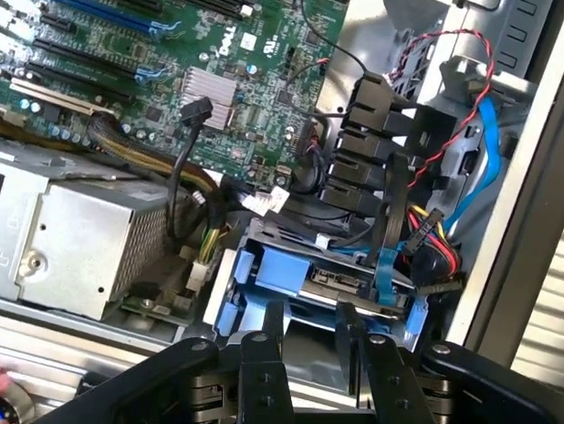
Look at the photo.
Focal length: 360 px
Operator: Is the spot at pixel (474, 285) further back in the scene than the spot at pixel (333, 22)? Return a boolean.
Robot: false
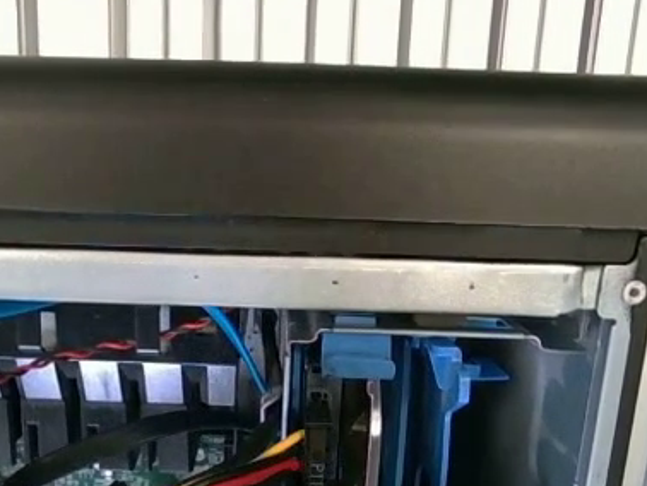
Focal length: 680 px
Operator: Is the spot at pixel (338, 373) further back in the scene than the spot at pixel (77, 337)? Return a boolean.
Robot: false
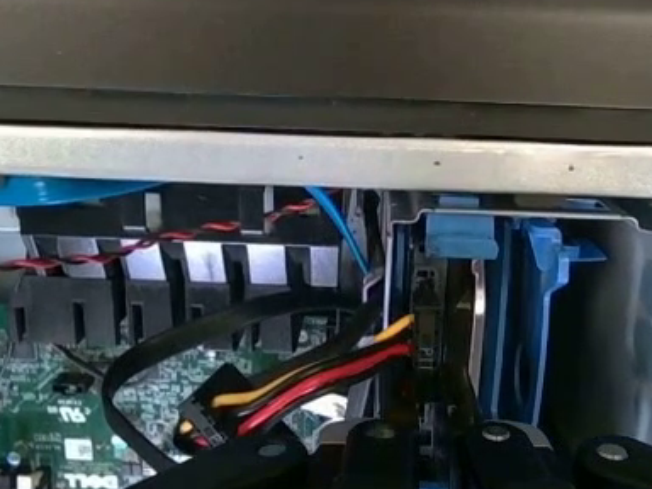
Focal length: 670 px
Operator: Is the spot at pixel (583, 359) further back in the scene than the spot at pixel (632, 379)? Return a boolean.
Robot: true
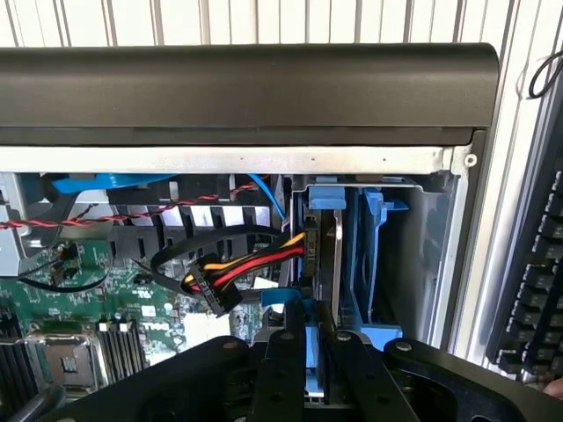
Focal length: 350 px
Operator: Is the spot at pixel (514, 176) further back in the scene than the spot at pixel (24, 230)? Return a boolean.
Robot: true
